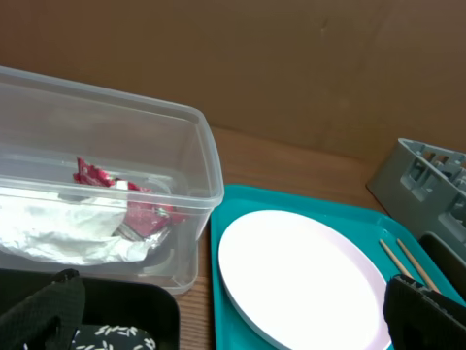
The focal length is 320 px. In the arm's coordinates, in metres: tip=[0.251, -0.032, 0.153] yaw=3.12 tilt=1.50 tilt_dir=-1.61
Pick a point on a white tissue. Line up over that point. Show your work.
White tissue: pixel (46, 228)
Spot straight below the gripper: below the image
Gap right in the image ~ -0.118 m
Gap up in the image ~ 0.126 m
Image right, in the arm's axes = (cos(yaw), sin(yaw)) = (cos(3.12), sin(3.12)) = (-1.000, 0.022)
Image up, in the arm's axes = (-sin(yaw), cos(yaw)) = (-0.022, -1.000)
Move = gap right * image right + gap up * image up = -0.118 * (-1.000, 0.022) + 0.126 * (-0.022, -1.000) = (0.115, -0.129) m
New position = tip + move = (0.251, -0.032) + (0.115, -0.129) = (0.366, -0.161) m
Length of the move = sqrt(0.115**2 + (-0.129)**2) = 0.173 m
Lined up to begin with (within 0.02 m)? 0.173 >= 0.02, so no
